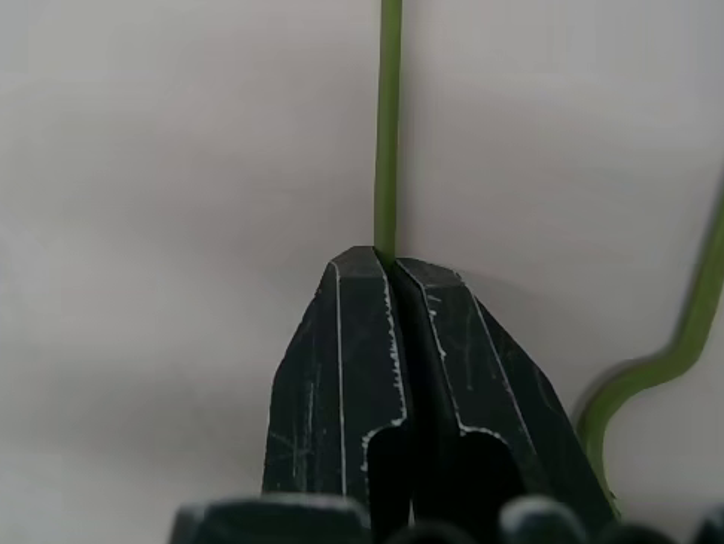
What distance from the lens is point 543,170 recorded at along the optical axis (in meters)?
0.110

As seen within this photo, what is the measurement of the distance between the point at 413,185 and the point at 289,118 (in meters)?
0.027

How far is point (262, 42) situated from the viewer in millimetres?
112

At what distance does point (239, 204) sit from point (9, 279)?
0.044m

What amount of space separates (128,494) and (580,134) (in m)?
0.104

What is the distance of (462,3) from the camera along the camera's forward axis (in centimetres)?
11.3

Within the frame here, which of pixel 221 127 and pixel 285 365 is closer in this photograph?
pixel 285 365

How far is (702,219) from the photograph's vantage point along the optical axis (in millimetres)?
111

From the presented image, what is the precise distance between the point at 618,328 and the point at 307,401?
66 mm

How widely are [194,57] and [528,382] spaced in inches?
3.44

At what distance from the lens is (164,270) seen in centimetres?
10.6

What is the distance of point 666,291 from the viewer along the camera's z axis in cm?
10.8

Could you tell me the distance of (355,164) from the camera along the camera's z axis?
0.108 metres

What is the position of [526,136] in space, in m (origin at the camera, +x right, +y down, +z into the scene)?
(0.031, -0.026, 0.111)

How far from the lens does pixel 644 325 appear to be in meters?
0.106

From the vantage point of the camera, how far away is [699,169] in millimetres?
112

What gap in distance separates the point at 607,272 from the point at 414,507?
0.062m

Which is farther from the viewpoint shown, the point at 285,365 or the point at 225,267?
the point at 225,267

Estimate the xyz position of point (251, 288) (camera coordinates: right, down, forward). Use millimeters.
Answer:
(-20, 3, 106)

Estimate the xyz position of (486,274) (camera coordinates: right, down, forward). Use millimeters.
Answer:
(22, 0, 105)
